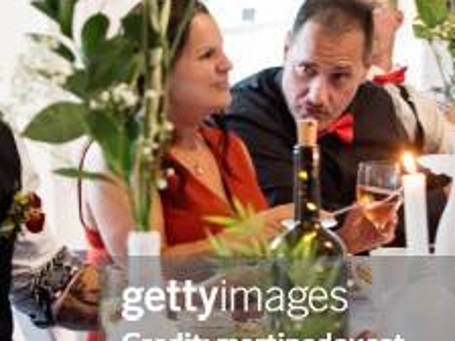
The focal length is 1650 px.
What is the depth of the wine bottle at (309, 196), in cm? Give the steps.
Edges: (314, 120), (295, 249)
True size: about 19.3 cm
Apparent size = sqrt((314 - 295)^2 + (249 - 120)^2) = 130 px
Depth = focal length * true size / apparent size = 1650 * 19.3 / 130 = 245.0 cm
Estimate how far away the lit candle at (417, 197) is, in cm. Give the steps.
Edges: (412, 153), (417, 255)
True size: about 14.6 cm
Apparent size = sqrt((417 - 412)^2 + (255 - 153)^2) = 102 px
Depth = focal length * true size / apparent size = 1650 * 14.6 / 102 = 236.2 cm
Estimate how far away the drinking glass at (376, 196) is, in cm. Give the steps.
Edges: (381, 161), (381, 227)
True size: about 11.5 cm
Apparent size = 227 - 161 = 66 px
Depth = focal length * true size / apparent size = 1650 * 11.5 / 66 = 287.5 cm
